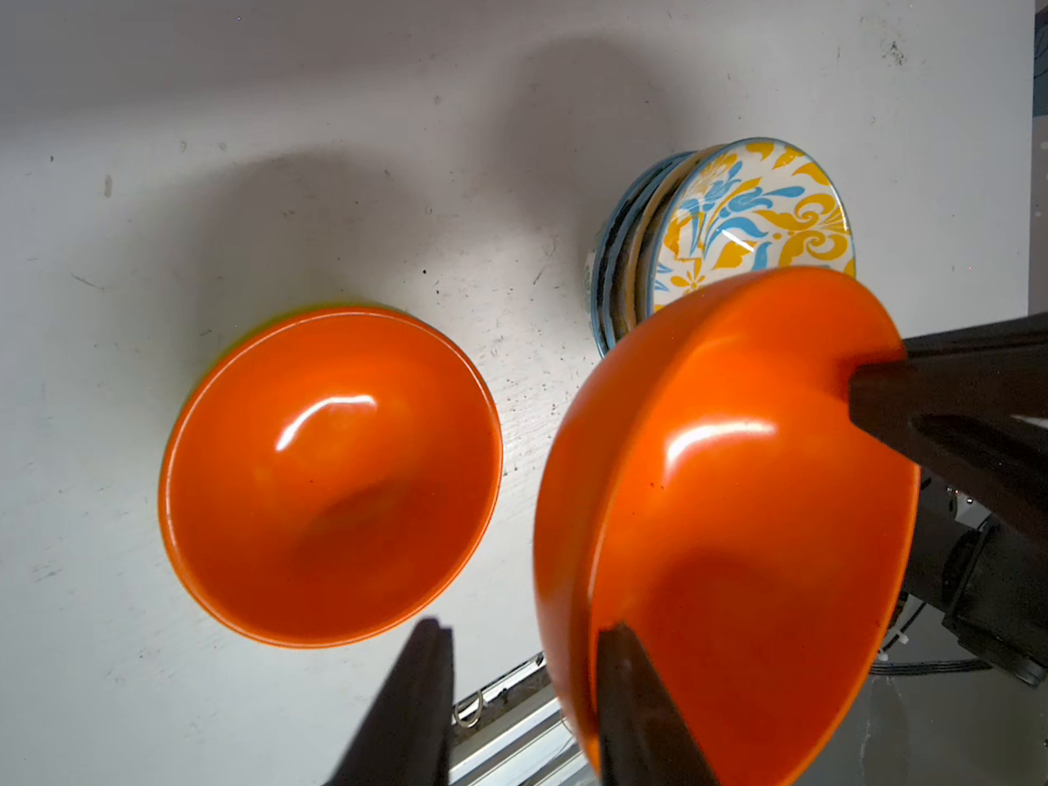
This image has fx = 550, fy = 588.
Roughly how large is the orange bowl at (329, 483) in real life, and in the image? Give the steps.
Physical size ≈ 11.2 cm
Opposite edges: (217, 364), (442, 589)
Size in pixels = √((442 - 217)² + (589 - 364)²) = 318 px
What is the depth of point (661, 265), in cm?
25.8
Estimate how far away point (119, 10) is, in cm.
20.5
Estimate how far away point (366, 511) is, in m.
0.239
